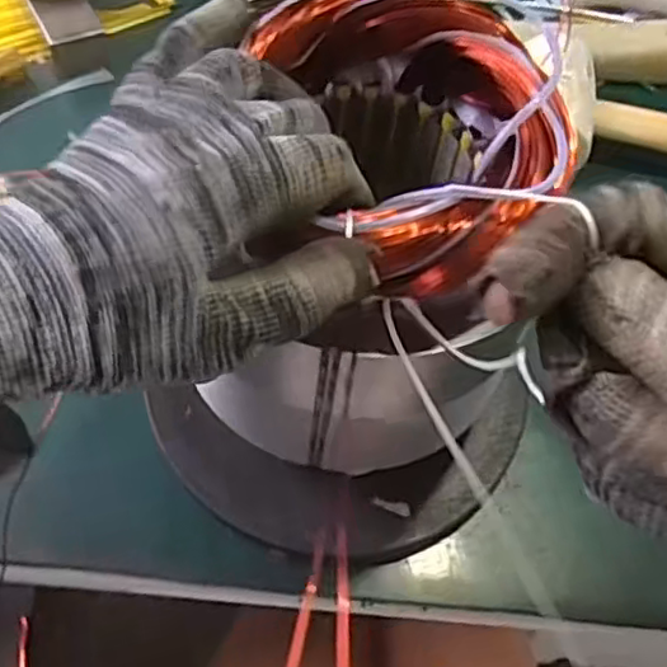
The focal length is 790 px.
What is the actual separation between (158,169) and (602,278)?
118mm

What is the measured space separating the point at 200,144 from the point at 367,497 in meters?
0.216

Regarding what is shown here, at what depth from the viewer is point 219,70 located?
24.3 centimetres

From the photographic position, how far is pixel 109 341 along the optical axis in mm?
202

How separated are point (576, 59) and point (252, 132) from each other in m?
0.341

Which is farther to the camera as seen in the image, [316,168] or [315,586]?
[315,586]

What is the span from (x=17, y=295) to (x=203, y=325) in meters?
0.047

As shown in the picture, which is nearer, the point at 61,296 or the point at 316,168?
the point at 61,296

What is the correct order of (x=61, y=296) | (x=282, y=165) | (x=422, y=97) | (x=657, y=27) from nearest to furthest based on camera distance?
(x=61, y=296)
(x=282, y=165)
(x=422, y=97)
(x=657, y=27)

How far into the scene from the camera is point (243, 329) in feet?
0.694

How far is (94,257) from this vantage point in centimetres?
20.0

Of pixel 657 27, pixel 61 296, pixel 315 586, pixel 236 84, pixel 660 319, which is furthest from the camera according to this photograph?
pixel 657 27

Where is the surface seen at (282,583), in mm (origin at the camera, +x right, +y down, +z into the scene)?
(-24, 117, 373)

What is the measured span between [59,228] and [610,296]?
0.443 feet

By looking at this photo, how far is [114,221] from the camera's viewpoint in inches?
8.00

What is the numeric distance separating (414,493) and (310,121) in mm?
202

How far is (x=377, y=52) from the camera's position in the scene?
30.7 centimetres

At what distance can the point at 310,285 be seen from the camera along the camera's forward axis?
0.222 m

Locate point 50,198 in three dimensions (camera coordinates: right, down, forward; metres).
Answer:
(-0.075, -0.036, 0.208)

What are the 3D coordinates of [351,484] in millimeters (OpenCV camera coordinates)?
(8, 72, 381)

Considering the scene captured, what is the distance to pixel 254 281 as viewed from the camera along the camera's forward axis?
0.718ft

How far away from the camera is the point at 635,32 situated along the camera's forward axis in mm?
553

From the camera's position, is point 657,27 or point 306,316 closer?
point 306,316
